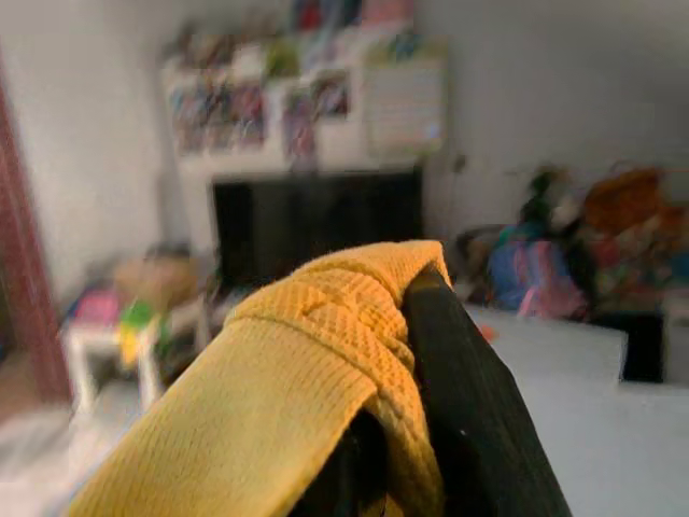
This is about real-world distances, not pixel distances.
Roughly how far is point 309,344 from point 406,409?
16 mm

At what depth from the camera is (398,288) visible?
0.075 metres

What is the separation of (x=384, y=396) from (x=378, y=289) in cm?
1.7

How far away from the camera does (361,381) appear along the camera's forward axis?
0.059 metres

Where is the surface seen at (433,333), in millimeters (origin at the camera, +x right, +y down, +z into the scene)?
(14, 12, 67)

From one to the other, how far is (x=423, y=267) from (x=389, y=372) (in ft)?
0.078

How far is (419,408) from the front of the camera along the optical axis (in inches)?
2.42

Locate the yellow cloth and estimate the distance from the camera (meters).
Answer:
[324, 378], 0.059 meters

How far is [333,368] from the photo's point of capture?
6.0cm

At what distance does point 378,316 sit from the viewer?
0.070 metres

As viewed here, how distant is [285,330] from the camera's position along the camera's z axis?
0.065 metres

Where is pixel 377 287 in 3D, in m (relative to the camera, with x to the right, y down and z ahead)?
(0.005, 0.006, 0.070)

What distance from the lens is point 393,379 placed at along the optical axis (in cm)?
6.2

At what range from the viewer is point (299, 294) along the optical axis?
65mm
